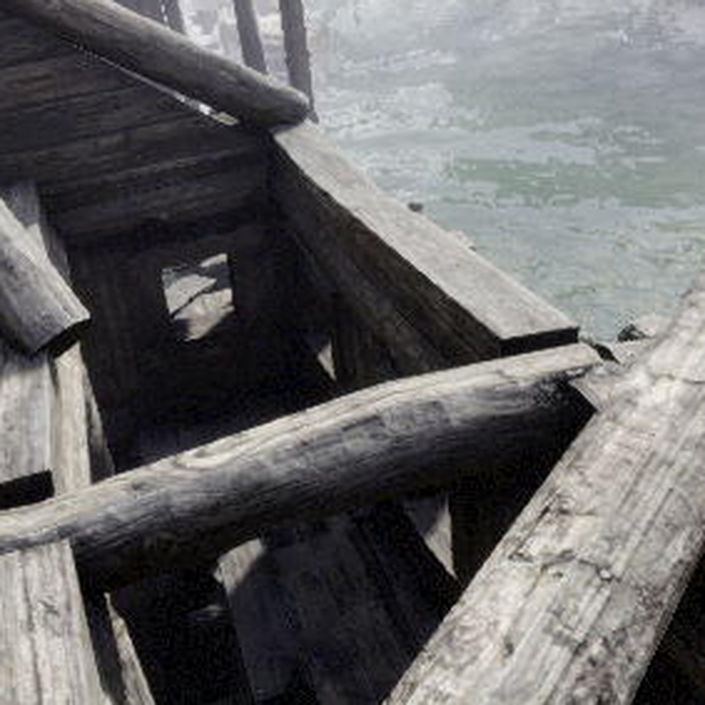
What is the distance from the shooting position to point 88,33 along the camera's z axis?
5950 millimetres

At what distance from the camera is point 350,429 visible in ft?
10.7

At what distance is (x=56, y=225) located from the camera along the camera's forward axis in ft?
22.0

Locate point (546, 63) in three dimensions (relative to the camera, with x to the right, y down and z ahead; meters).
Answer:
(5.86, -9.14, 26.28)

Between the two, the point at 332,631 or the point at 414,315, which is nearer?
the point at 414,315

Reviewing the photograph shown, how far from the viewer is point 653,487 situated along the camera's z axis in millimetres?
2533

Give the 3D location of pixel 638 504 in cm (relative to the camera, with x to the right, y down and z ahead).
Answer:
(75, 41, 247)

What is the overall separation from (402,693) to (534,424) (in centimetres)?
165

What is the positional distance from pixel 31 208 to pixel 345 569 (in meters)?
3.92

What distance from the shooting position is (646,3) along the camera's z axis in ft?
92.5

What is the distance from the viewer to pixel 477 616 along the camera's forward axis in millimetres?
2174

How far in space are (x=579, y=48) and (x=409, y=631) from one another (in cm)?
2437

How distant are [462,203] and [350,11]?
908 inches

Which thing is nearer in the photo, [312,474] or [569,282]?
[312,474]

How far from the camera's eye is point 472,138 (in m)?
22.2

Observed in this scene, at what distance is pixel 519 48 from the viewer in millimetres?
27912

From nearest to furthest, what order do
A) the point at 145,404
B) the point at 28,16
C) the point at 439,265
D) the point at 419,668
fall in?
the point at 419,668, the point at 439,265, the point at 28,16, the point at 145,404

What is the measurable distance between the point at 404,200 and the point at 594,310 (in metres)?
5.90

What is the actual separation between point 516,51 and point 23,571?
2801cm

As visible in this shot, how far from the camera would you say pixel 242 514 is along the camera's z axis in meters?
3.14

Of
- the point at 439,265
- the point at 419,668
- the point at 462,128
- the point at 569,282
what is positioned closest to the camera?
the point at 419,668

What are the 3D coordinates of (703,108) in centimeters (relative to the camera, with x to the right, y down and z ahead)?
(843, -617, 2177)

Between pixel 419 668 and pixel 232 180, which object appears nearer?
pixel 419 668
